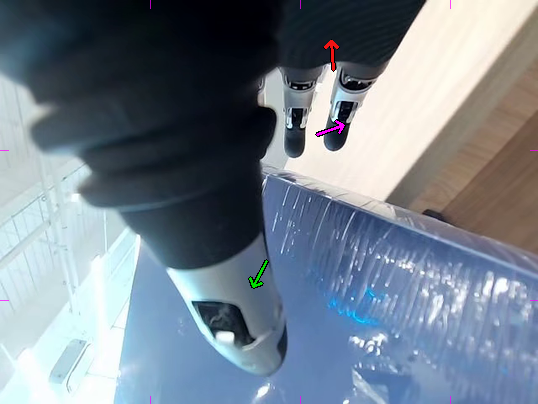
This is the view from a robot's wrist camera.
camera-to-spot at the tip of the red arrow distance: 9 centimeters
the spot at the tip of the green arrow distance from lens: 8 centimeters
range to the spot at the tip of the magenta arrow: 19 centimeters
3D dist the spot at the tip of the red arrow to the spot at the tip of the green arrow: 9 centimeters
